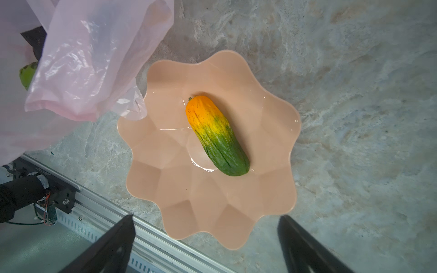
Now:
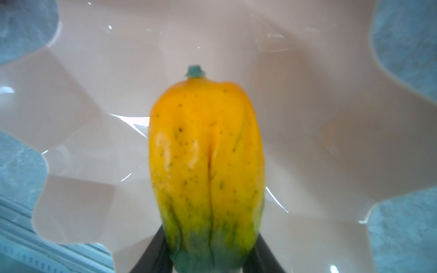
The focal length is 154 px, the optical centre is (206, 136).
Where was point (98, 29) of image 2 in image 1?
[158, 93]
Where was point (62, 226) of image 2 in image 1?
[137, 187]
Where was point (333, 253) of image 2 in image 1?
[278, 187]
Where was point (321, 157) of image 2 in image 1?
[264, 136]
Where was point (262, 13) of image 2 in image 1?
[218, 79]
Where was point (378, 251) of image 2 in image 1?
[341, 208]
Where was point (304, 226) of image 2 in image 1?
[266, 179]
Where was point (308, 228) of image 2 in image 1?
[267, 179]
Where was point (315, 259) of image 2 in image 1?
[271, 195]
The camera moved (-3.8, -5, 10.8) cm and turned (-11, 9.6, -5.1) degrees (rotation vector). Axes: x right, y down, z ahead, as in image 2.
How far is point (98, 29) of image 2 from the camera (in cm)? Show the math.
Match in image 1: (158, 93)
Lens distortion: small, but non-square pixels can throw off triangulation
Estimated depth ≈ 8.7 cm
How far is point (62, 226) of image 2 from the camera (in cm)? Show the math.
Match in image 1: (137, 187)
Lens distortion: small, but non-square pixels can throw off triangulation
Estimated depth ≈ 12.5 cm
